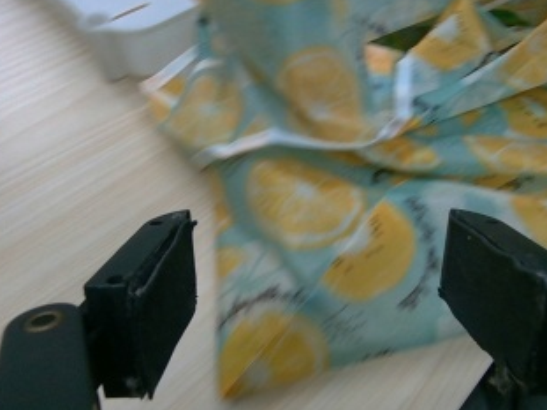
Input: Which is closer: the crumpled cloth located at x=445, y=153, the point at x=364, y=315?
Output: The point at x=364, y=315.
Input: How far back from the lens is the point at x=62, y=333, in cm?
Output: 6 centimeters.
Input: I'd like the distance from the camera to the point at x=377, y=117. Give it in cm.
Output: 18 centimeters.
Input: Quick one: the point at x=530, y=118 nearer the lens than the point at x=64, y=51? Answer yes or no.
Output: Yes.
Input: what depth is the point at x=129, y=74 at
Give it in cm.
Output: 24 centimeters.
